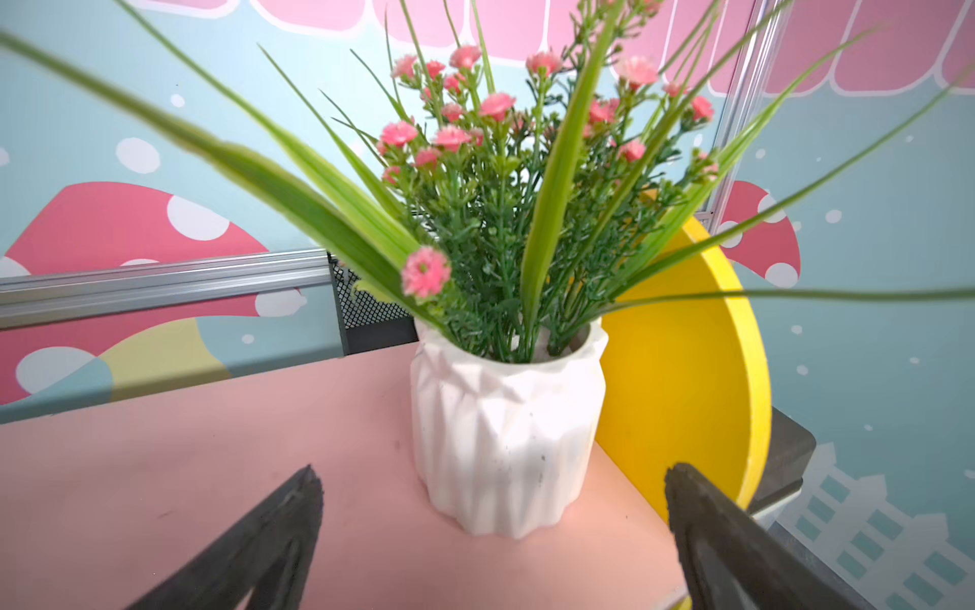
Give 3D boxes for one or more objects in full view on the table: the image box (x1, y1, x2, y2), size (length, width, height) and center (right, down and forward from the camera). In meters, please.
1. white ceramic vase: [411, 321, 608, 539], [0.079, 0.030, 0.081], [0.007, 0.055, 0.145] m

